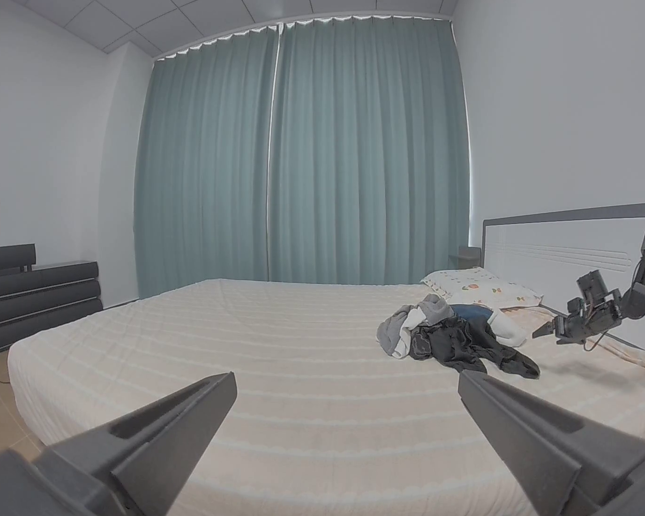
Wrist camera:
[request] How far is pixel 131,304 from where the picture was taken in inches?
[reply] Somewhere near 40.6 inches.
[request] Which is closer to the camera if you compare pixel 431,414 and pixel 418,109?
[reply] Pixel 431,414, it seems.
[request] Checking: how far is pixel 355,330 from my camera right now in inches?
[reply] It's 33.4 inches away.
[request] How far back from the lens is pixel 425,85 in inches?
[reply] Roughly 68.2 inches from the viewpoint.
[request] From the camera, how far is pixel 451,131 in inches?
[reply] Estimated at 68.7 inches.
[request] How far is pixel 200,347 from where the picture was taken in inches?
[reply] I'd say 27.3 inches.
